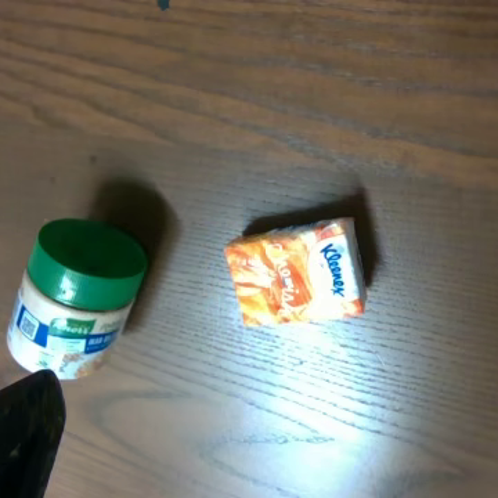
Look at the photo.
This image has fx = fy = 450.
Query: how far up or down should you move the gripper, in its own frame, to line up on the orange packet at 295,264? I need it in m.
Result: 0.040 meters down
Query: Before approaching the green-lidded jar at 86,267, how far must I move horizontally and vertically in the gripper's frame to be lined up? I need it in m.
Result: 0.114 meters left, then 0.046 meters down
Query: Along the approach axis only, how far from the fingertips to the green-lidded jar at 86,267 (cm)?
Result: roughly 15.5 centimeters
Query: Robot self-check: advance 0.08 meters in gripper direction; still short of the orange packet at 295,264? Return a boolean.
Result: true
